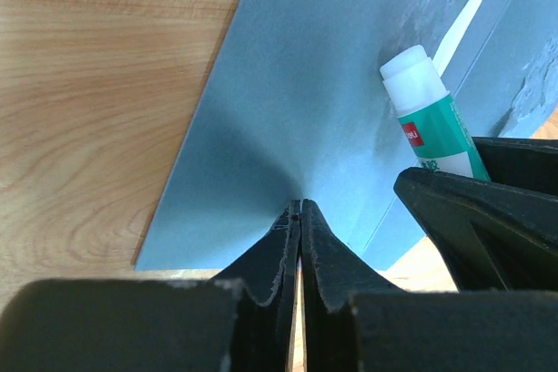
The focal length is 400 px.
The distance separating the green glue stick at pixel <421, 100> from the fingertips is 0.058 m.
